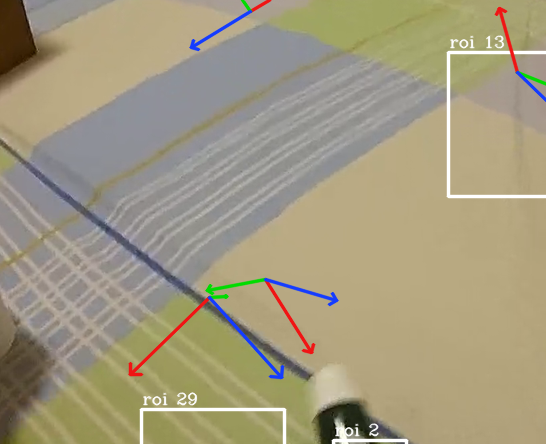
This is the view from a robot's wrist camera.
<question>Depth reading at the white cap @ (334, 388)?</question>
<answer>0.166 meters</answer>
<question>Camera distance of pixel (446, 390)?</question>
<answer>0.172 meters</answer>
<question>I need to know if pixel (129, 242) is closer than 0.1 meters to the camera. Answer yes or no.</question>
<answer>No</answer>
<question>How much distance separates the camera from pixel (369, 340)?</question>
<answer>0.190 meters</answer>
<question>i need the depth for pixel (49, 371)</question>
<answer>0.195 meters</answer>
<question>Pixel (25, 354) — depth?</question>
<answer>0.202 meters</answer>
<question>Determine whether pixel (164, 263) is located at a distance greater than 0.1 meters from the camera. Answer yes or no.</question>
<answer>Yes</answer>
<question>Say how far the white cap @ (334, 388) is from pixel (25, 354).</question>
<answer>0.114 meters</answer>
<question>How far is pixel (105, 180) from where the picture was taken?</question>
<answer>0.272 meters</answer>
